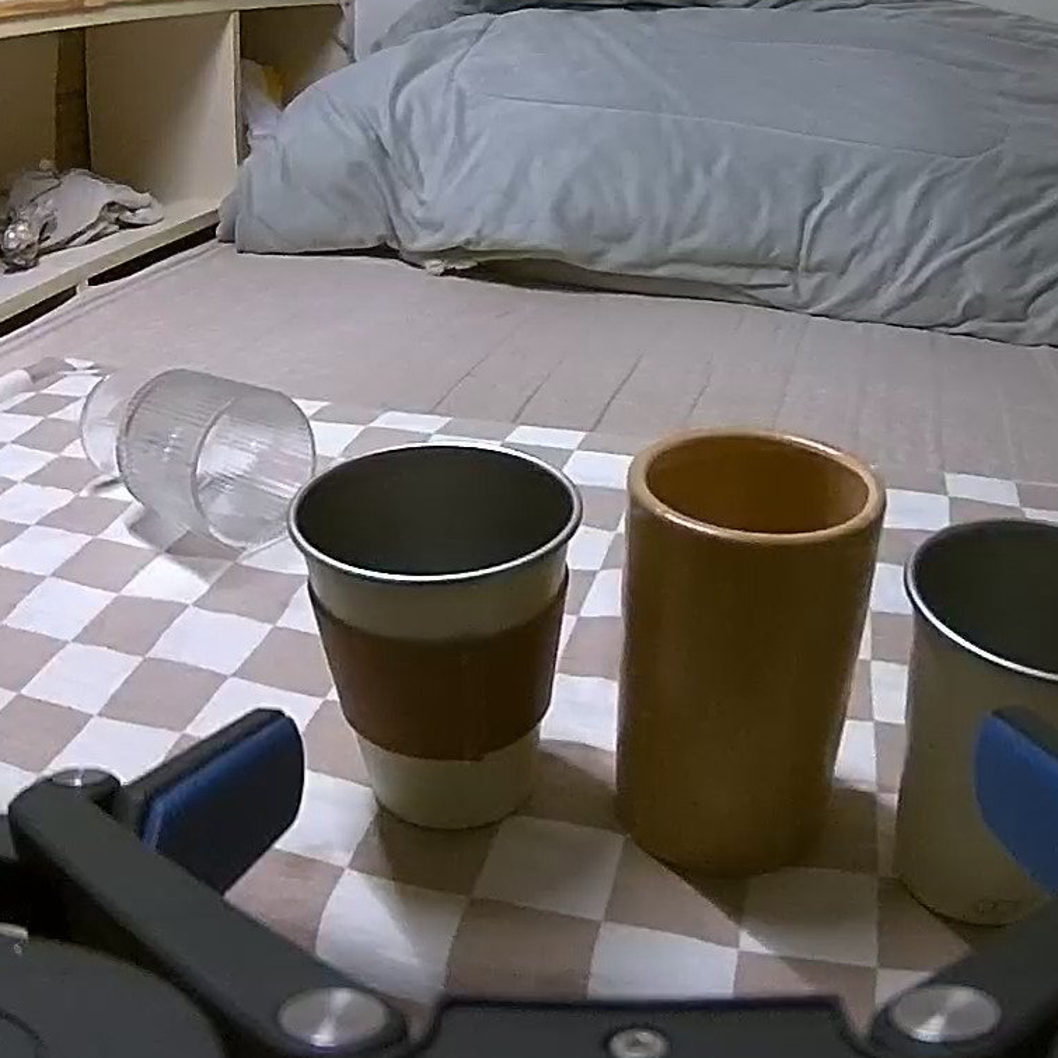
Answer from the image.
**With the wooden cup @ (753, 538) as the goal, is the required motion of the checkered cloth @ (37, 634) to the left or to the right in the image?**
right

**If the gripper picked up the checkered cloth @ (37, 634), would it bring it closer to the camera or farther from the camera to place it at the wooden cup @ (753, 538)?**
closer

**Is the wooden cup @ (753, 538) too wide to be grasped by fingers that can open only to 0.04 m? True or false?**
true

